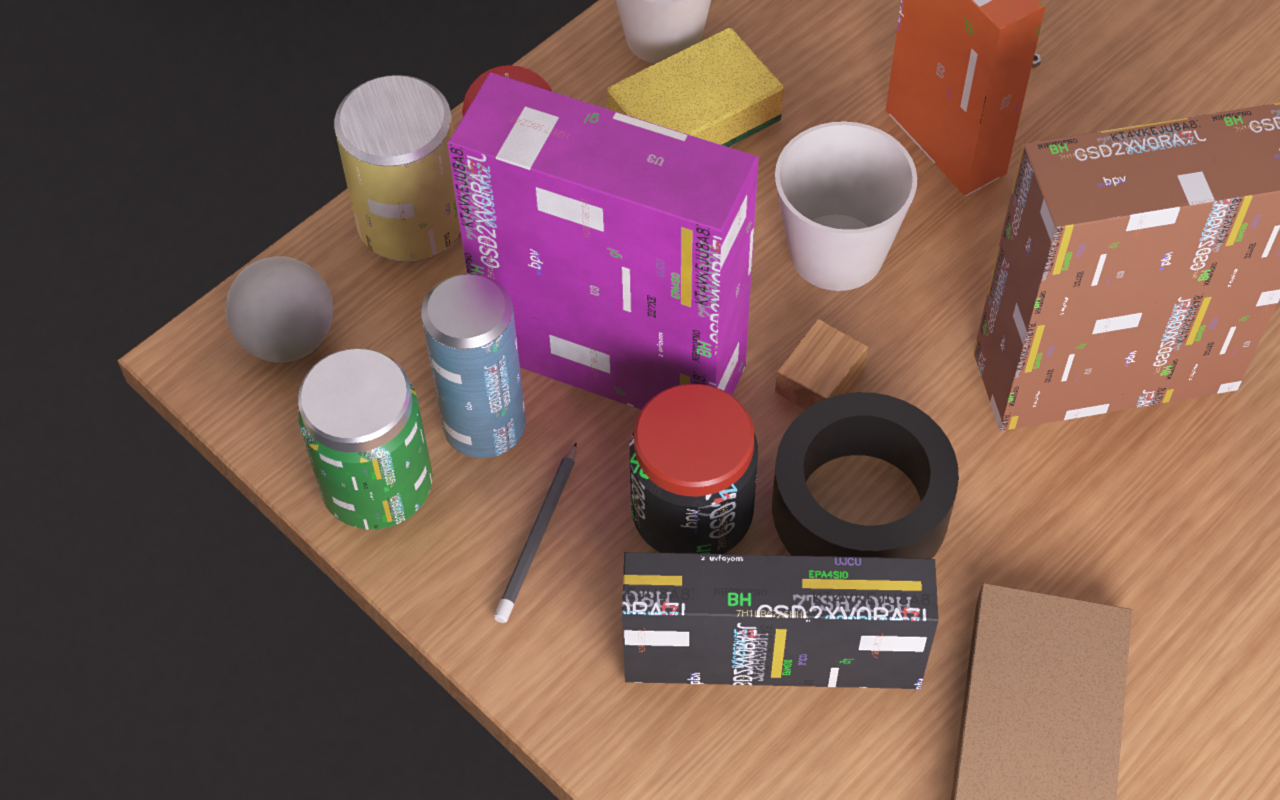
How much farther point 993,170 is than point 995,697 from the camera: 0.22 m.
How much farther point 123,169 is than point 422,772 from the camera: 0.40 m.
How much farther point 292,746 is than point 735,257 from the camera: 0.81 m.
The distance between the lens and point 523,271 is 1.18 m.
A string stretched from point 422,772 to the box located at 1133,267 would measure 1.04 m.
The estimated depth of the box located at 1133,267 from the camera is 1.12 m.
